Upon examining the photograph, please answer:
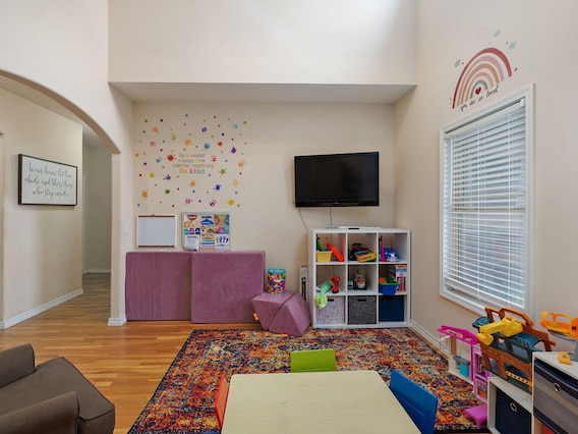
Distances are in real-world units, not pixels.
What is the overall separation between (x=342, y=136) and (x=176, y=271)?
274cm

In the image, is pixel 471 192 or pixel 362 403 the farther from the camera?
pixel 471 192

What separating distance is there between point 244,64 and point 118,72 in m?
1.39

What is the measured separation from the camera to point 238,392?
1.31 metres

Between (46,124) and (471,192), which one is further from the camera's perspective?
(46,124)

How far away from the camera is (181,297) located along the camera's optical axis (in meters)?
3.75

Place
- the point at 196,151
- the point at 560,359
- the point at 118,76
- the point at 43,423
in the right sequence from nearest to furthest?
1. the point at 43,423
2. the point at 560,359
3. the point at 118,76
4. the point at 196,151

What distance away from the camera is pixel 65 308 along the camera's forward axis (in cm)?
411

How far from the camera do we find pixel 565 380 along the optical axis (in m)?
1.44

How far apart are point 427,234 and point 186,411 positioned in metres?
2.71

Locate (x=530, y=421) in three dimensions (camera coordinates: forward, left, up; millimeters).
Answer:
(1691, -1287, -1090)

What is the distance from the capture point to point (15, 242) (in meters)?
3.57

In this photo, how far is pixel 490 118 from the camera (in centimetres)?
236

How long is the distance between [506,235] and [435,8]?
2.38 meters

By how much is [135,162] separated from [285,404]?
3.63m

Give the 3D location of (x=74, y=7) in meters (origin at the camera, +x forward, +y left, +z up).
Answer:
(2.85, 2.05, 2.00)

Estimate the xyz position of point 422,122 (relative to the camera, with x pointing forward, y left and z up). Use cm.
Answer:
(335, -143, 101)

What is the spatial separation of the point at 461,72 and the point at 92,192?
6.97 meters

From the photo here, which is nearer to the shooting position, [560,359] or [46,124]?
[560,359]

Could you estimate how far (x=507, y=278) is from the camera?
224 centimetres

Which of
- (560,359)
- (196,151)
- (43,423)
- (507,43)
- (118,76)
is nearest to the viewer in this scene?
(43,423)

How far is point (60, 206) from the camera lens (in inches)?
172

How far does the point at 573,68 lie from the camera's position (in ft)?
5.79
